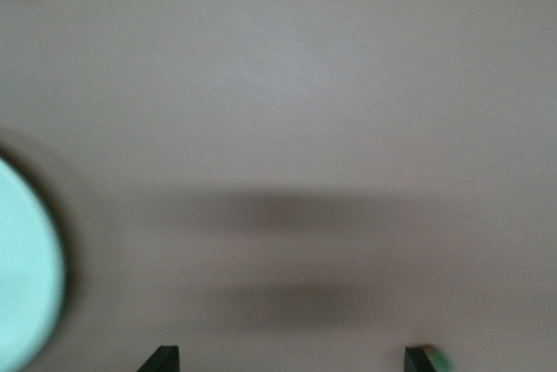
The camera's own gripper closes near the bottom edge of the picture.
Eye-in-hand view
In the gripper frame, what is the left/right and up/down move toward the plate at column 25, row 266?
20.0cm to the left and 1.3cm up, roughly.
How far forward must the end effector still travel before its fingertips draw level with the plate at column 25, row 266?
10.9cm in the pointing direction.
